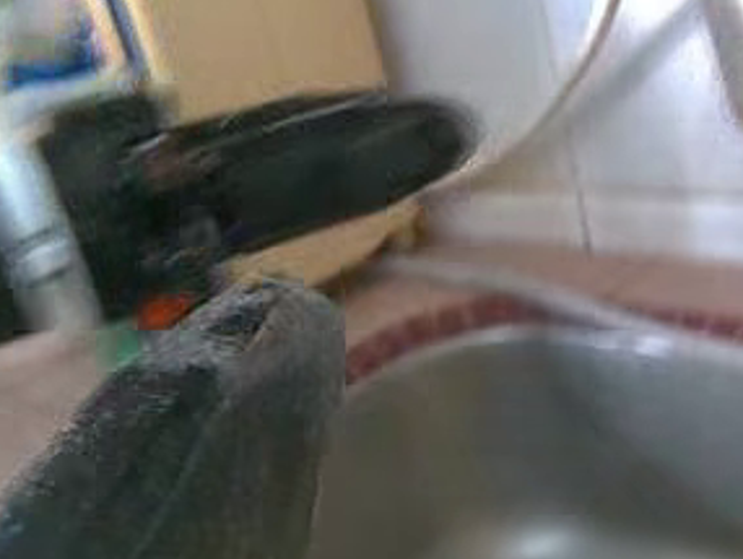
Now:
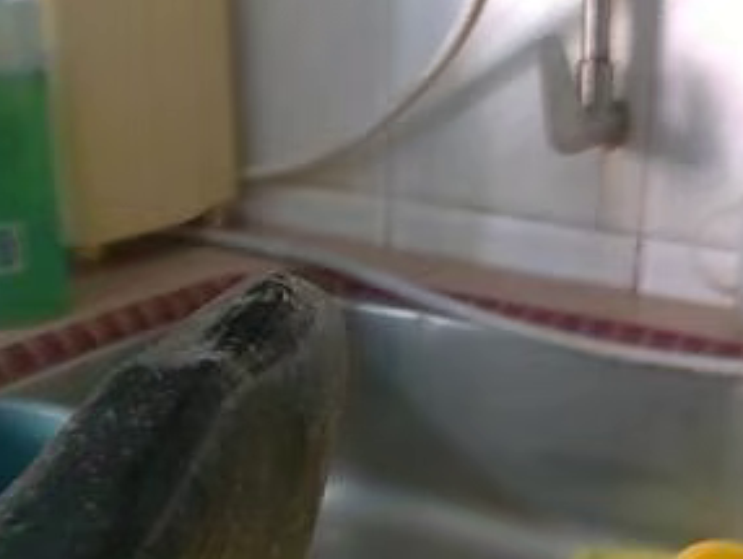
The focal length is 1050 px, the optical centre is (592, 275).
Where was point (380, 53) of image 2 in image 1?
[536, 29]
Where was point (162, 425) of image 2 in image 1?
on the gripper
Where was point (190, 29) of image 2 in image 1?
[329, 46]
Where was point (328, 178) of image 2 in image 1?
[510, 179]
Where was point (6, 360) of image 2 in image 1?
hidden
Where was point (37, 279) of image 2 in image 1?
hidden
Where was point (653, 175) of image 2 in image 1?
out of view
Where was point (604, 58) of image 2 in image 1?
out of view
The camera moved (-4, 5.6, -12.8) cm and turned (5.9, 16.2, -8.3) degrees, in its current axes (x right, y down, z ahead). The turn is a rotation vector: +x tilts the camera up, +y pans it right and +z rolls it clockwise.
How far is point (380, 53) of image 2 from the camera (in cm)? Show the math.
Same point in image 1: (536, 29)
Lens distortion: small
Without the rotation = (536, 29) rotated by (-5.9, -16.2, 8.3) degrees = (261, 104)
Disparity in x = 261 - 380 = -119 px
Pixels from centre = 261 - 592 = -331 px
Depth = (focal length * move right - pixels from centre * move ahead) / disparity = (1050 * (-4) - (-331) * (-12.8)) / (-119) = (-4200 - 4236.8) / (-119) = -8436.8 / (-119) = 70.9 cm
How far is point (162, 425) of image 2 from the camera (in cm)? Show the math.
Same point in image 1: it moves with the camera, so can't triangulate
Depth by eye: about 6.6 cm
